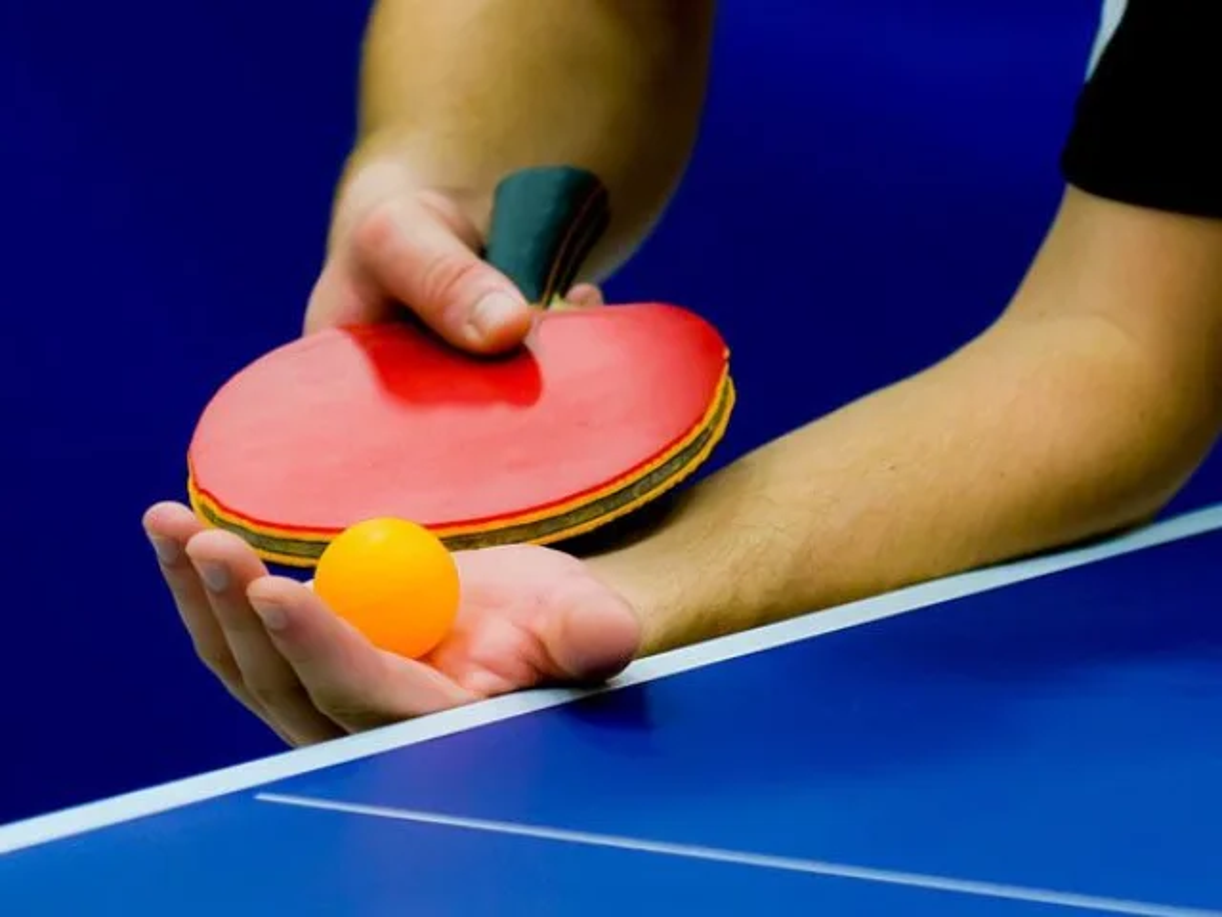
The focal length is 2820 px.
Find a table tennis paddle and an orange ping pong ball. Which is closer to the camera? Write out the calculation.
Table tennis paddle: at (470, 407), depth: about 82.4 cm
Orange ping pong ball: at (390, 585), depth: about 69.9 cm
Depths: 69.9 < 82.4
Closer: orange ping pong ball
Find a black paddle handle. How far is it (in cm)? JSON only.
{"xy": [547, 228], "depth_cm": 91.6}
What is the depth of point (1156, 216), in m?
0.88
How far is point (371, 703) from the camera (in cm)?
69.2
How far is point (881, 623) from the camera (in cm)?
79.8
